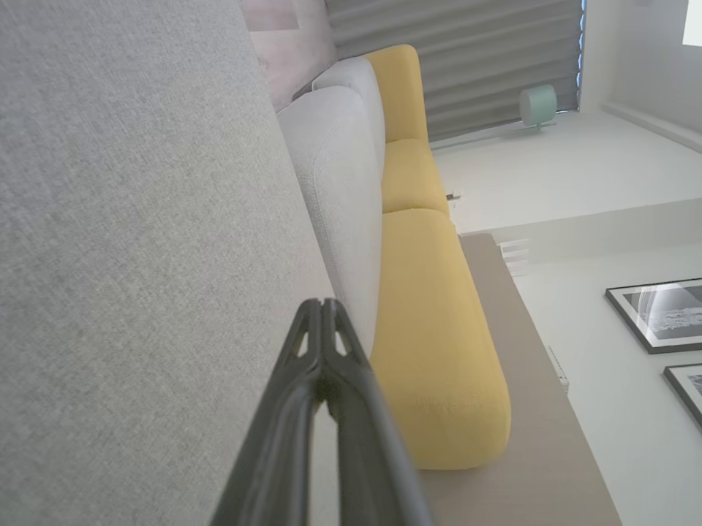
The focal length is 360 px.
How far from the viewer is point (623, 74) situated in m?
3.201

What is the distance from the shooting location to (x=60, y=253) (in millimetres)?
120

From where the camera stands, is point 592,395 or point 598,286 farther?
point 598,286

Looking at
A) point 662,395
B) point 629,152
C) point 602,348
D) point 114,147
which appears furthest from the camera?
point 629,152

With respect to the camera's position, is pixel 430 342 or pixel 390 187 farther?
pixel 390 187

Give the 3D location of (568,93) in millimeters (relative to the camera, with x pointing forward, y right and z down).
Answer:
(3468, 2002, -1570)

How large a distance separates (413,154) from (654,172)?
4.658 ft

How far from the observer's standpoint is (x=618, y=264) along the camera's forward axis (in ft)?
6.646

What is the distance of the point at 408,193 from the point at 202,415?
71.54 inches

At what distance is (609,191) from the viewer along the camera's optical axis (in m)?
2.148

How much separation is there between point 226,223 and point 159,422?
0.409 feet

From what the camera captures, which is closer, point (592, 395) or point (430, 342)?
point (430, 342)

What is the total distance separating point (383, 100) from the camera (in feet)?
8.966

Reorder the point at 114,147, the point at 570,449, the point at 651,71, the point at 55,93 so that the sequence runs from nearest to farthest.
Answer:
the point at 55,93, the point at 114,147, the point at 570,449, the point at 651,71

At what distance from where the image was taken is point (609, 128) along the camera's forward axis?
2985 mm

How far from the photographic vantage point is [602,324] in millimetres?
1712

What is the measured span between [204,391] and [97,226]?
0.099 meters

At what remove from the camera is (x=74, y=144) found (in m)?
0.131

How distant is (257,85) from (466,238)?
6.110ft

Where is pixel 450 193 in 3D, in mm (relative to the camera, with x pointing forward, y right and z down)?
(2583, 690, -486)

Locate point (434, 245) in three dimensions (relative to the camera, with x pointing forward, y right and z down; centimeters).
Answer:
(146.0, 33.0, -7.0)

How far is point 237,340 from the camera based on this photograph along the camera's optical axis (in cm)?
21.9

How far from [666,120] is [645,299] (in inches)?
71.32
